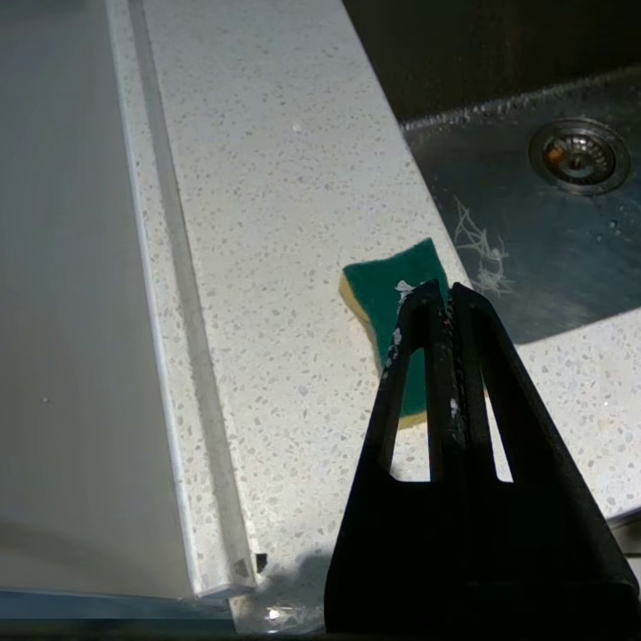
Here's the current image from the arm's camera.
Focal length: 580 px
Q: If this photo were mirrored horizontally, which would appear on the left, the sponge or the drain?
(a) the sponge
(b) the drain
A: b
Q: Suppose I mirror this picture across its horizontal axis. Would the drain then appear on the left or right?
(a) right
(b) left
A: a
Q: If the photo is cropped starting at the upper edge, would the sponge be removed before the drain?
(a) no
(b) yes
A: a
